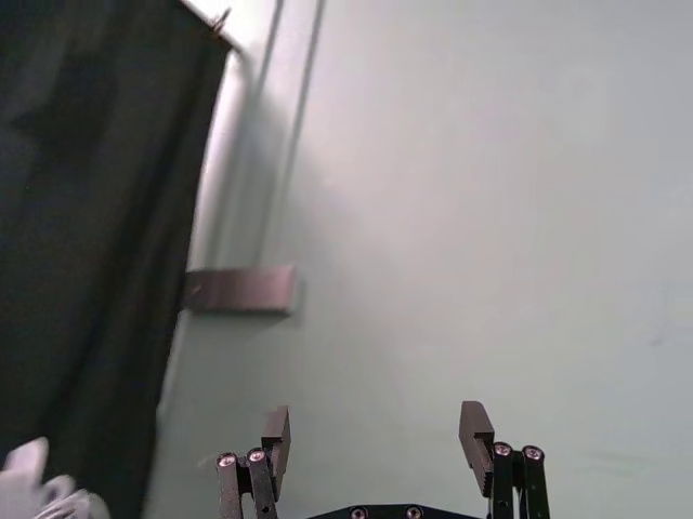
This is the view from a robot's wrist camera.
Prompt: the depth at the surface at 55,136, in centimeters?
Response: ~77.7 centimeters

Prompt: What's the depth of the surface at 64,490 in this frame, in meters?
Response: ~0.262 meters

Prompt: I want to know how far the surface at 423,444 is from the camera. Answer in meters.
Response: ~0.666 meters

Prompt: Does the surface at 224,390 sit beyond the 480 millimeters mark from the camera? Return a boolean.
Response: True

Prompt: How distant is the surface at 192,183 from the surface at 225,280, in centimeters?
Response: ~27.7 centimeters

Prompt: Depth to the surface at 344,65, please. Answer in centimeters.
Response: ~104.0 centimeters

